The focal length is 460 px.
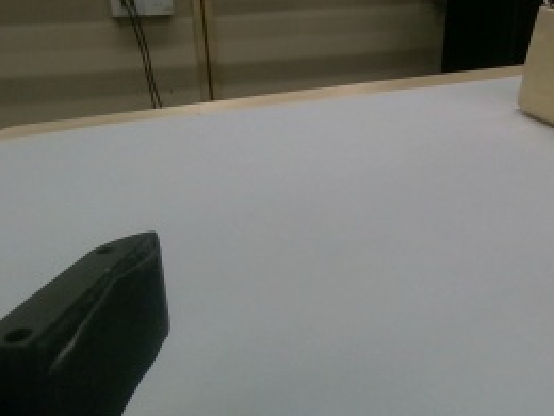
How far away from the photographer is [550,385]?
19.8cm

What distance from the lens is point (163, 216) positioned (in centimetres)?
33.0

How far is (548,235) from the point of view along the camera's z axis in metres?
0.294

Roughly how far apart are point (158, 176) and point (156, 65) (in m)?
1.241

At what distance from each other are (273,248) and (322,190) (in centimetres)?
8.1

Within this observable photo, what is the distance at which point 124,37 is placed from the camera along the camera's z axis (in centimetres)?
143.6

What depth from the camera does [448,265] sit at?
0.273m

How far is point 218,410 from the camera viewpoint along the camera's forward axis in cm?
19.9

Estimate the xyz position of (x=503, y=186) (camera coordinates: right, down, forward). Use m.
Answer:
(0.181, -0.017, 0.351)

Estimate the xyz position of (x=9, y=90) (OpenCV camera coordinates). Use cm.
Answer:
(-74.5, -32.8, 139.9)

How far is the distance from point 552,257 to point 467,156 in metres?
0.146

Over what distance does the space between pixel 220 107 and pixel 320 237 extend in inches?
12.63

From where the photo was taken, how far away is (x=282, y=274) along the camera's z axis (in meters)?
0.273

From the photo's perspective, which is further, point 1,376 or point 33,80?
point 33,80

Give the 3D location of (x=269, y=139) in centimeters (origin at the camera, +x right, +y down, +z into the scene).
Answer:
(-0.6, -6.3, 43.5)

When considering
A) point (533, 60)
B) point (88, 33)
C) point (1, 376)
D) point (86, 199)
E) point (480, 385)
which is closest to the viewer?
point (1, 376)

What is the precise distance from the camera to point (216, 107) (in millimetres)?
574

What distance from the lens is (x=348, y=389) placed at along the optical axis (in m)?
0.203

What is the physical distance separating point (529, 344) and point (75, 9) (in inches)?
57.61

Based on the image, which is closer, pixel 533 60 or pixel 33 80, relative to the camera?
pixel 533 60

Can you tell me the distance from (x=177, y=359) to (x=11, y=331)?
6.61 inches

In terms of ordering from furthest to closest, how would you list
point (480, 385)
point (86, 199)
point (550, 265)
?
point (86, 199), point (550, 265), point (480, 385)
